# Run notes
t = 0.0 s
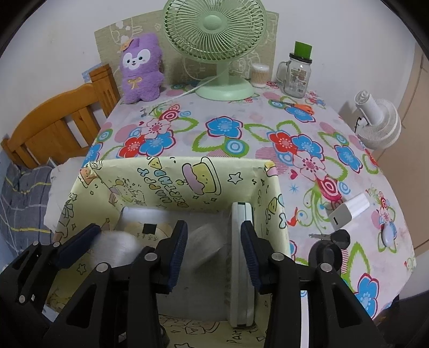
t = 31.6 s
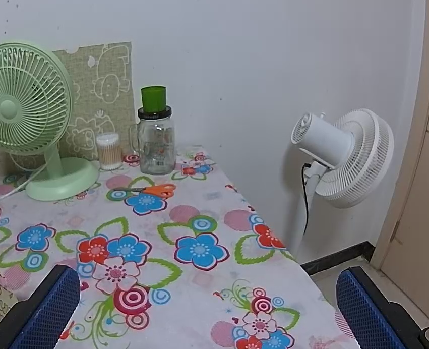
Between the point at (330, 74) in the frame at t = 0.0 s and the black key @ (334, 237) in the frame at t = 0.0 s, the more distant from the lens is the point at (330, 74) in the frame at t = 0.0 s.
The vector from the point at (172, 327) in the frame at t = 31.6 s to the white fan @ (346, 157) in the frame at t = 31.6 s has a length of 24.9 inches.
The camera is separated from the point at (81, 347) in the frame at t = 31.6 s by 11.6 inches.
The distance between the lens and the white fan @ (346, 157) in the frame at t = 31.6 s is 30.3 inches.
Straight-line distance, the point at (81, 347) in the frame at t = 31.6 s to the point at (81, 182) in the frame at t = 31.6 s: 15.3 inches.
